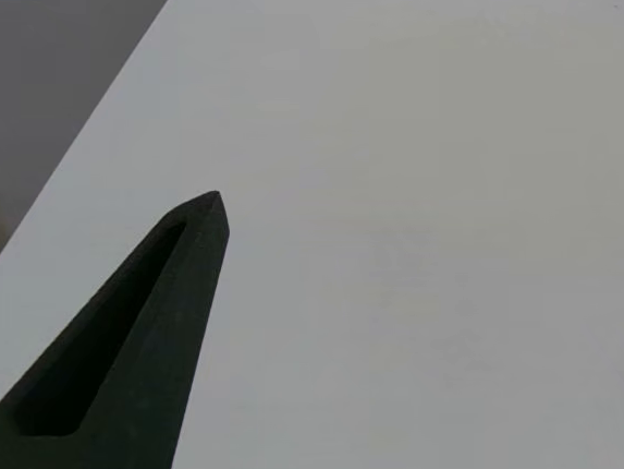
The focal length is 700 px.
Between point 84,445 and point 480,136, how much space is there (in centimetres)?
39.4

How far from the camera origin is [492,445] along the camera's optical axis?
0.29 metres

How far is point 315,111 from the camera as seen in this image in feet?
1.55

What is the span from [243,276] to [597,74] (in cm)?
29.1

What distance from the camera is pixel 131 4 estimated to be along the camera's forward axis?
763mm

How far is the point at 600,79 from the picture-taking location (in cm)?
47.1

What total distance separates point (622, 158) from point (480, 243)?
0.12 meters

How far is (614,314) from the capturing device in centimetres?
32.9

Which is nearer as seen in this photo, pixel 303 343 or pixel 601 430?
pixel 601 430

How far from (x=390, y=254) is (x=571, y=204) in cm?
11.1

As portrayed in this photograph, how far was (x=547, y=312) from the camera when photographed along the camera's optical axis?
1.101ft

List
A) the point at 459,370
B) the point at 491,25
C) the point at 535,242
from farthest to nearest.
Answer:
the point at 491,25 → the point at 535,242 → the point at 459,370

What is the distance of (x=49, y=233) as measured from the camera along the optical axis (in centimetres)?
41.4

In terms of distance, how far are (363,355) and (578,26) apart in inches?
13.57

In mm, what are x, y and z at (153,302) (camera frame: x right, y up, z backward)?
(-20, -9, -96)

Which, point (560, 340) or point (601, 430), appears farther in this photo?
point (560, 340)

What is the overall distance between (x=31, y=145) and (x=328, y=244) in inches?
25.01

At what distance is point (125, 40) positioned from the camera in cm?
79.1

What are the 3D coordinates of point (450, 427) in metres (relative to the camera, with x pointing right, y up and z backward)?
(0.060, -0.084, -0.299)

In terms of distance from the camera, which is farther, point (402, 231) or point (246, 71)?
point (246, 71)

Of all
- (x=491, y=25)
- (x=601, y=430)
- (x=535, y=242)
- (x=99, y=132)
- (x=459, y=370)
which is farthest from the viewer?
(x=491, y=25)

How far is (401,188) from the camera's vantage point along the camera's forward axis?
0.41 m

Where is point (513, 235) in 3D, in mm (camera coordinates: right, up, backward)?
(111, 0, -375)
